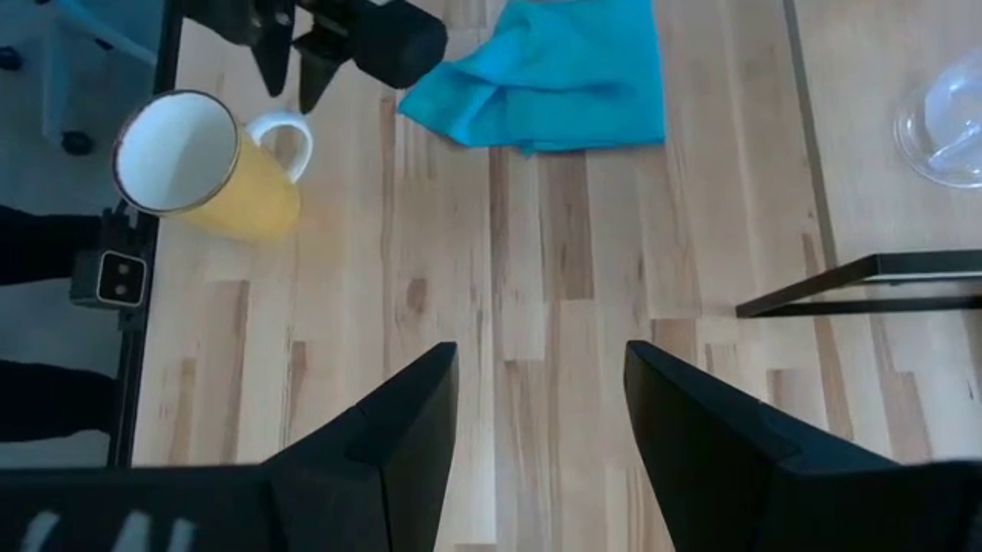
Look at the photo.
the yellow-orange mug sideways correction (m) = left 0.25
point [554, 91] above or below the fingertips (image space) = above
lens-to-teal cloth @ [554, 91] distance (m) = 0.45
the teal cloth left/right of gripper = right
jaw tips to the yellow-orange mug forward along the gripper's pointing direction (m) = 0.29
